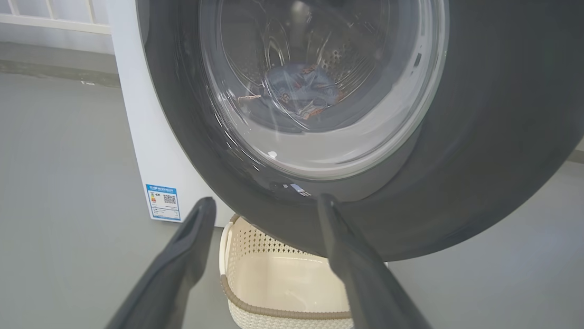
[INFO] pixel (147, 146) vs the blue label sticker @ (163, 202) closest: Pixel (147, 146)
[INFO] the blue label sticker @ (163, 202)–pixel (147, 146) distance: 5.8 inches
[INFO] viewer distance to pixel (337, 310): 20.8 inches
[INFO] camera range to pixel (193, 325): 17.7 inches
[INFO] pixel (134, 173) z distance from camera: 26.5 inches
